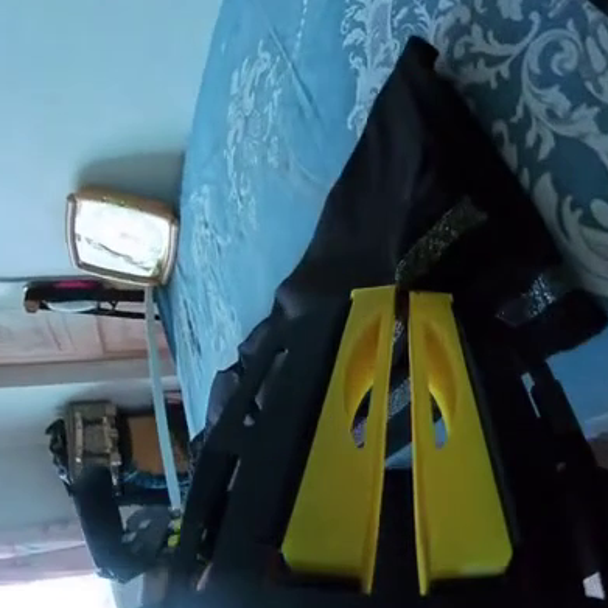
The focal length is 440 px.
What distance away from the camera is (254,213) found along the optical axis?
0.779m

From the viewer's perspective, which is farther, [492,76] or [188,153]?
[188,153]

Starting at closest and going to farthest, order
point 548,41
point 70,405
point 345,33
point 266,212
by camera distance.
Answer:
point 548,41 → point 345,33 → point 266,212 → point 70,405

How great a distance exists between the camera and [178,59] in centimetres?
116.5

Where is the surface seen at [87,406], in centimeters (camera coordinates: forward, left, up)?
(313.2, 166.2, -75.3)

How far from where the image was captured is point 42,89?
113.0cm

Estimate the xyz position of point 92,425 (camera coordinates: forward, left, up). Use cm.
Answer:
(305.9, 159.9, -87.3)

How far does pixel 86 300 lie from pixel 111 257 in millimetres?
369

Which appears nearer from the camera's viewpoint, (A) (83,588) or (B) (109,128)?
(B) (109,128)

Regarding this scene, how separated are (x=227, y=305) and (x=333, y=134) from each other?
0.574 metres

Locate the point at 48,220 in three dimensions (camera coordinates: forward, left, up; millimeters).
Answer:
(1628, 1038, 326)

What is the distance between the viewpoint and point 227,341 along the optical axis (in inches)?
39.48

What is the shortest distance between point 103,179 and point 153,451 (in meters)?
2.346

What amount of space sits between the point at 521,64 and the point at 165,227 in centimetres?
156.5

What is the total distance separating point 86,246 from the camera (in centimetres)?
171.4

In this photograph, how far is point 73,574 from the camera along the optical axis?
124.31 inches

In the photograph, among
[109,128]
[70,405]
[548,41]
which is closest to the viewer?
[548,41]

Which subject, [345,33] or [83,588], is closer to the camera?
[345,33]

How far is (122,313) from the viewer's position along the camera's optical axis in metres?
2.186

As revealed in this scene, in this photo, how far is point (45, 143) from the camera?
4.288ft

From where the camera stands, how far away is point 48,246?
69.46 inches

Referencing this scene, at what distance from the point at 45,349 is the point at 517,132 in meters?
3.005

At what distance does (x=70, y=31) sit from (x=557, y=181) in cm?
129.2
